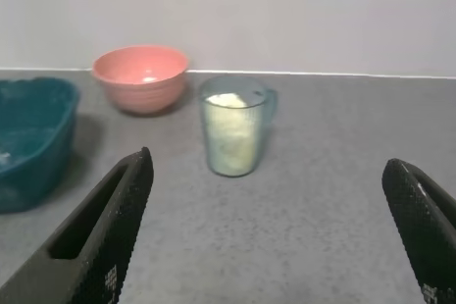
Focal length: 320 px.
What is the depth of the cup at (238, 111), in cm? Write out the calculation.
Physical span ≈ 12.9 cm
Endpoints: (238, 76), (238, 176)
Span in pixels = 176 - 76 = 100 px
Depth = focal length × physical span / span in pixels = 320 × 12.9 / 100 = 41.3 cm
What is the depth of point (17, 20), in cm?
58.1
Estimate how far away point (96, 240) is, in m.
0.078
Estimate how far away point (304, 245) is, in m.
0.344
